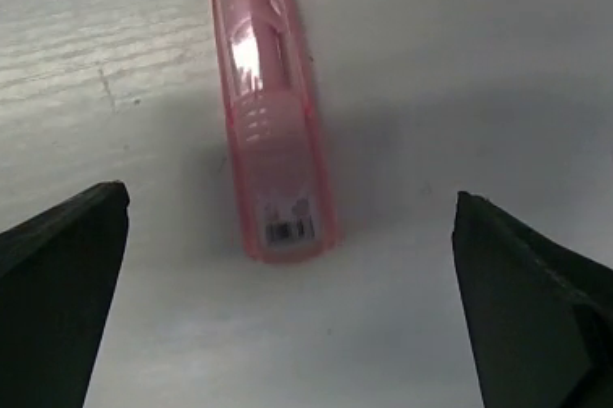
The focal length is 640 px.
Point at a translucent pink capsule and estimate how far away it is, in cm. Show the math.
Pixel: (268, 112)
Endpoints: (226, 115), (316, 102)
Span in the image = √((316 − 226)² + (115 − 102)²) = 91 px
True span ≈ 2.6 cm
Distance from the camera = focal length × true span / span in the image = 640 × 2.6 / 91 = 18.3 cm
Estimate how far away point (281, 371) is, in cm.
19.4
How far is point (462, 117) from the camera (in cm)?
18.6
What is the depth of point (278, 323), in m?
0.19
